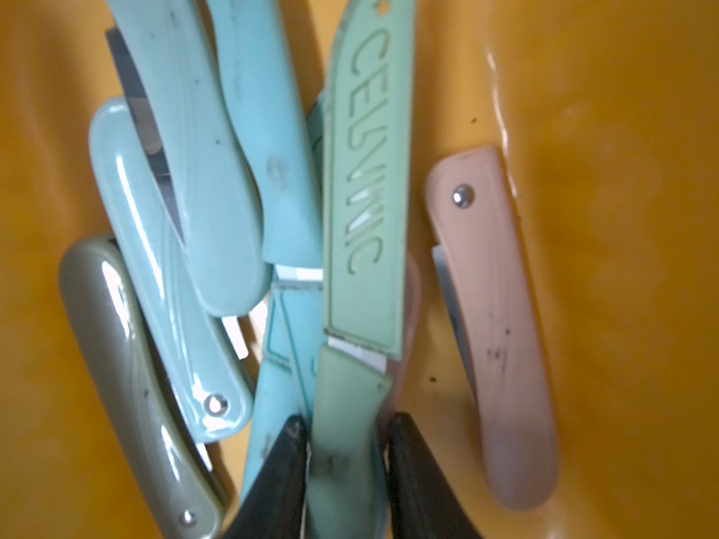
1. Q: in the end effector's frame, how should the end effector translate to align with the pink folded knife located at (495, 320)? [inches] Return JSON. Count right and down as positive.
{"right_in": 1.7, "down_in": -1.2}
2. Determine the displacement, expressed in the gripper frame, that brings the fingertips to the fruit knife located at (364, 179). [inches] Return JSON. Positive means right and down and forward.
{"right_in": 0.2, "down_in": -2.7, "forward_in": 0.1}
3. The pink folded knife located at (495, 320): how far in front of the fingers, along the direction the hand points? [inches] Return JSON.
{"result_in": 0.4}
